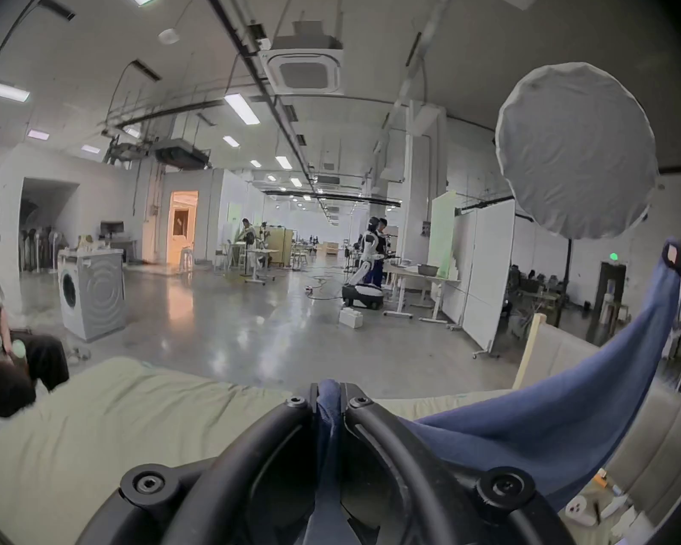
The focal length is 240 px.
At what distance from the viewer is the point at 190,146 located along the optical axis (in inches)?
189.98

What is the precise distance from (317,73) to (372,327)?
11.125 ft

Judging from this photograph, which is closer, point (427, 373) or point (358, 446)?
point (358, 446)

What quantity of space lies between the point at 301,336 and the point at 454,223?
10.270ft

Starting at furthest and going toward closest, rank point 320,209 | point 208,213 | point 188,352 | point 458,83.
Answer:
point 320,209, point 208,213, point 458,83, point 188,352

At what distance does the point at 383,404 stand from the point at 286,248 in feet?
19.032

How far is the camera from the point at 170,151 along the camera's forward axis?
456.6 centimetres

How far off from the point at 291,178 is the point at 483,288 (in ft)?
19.437

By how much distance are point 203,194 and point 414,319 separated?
592.2cm

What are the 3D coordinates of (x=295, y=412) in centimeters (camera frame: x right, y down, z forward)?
(-1.6, 5.1, 7.8)

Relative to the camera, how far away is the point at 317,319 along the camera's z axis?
3.245m

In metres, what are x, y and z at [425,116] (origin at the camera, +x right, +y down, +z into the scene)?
(1.931, -3.480, 4.556)

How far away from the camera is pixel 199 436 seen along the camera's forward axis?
52.9 cm

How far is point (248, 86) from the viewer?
11.007ft

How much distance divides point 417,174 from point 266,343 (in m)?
4.988

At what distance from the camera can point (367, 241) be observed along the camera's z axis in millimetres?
3992

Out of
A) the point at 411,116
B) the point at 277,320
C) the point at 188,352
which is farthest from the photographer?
the point at 411,116

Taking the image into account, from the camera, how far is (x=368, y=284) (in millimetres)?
4173

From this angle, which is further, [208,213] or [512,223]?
[208,213]

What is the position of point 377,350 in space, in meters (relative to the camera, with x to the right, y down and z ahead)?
(0.388, 0.816, 2.450)

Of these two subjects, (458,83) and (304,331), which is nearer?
(304,331)

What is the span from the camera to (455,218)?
388.1cm

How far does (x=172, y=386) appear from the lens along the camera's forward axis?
71.8cm
